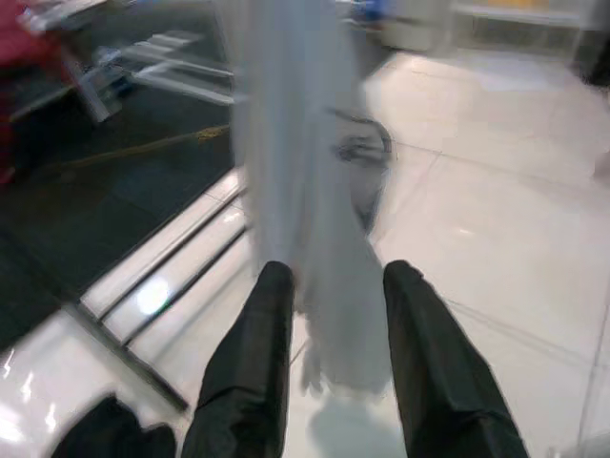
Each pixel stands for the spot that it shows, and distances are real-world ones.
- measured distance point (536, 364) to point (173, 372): 80 centimeters
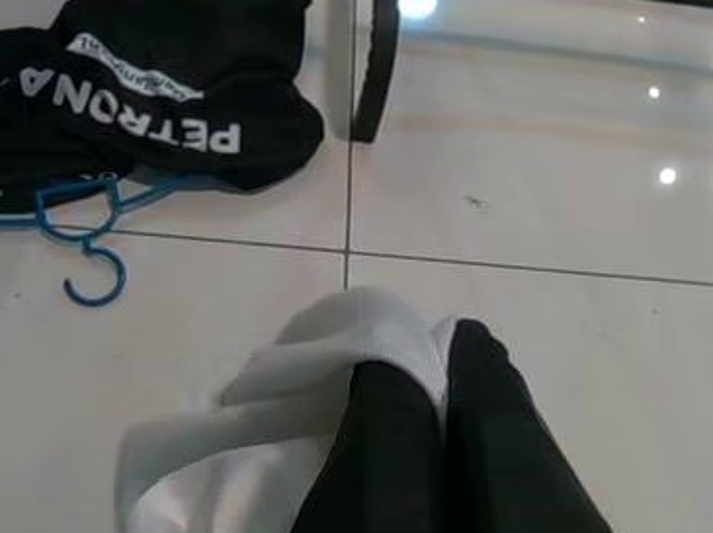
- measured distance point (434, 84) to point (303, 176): 19 centimeters
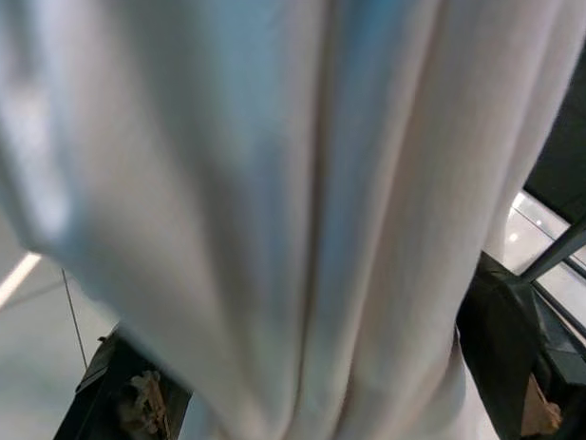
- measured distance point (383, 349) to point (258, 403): 3 centimeters
